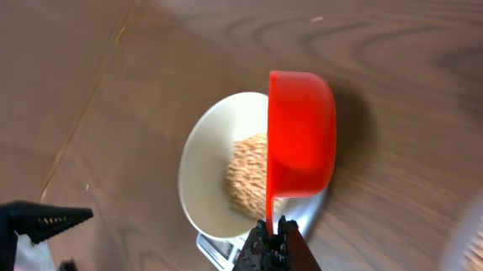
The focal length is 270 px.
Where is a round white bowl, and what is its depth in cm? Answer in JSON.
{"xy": [234, 120], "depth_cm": 36.1}
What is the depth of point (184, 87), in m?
0.580
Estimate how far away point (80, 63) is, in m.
0.826
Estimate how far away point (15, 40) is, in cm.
71.3
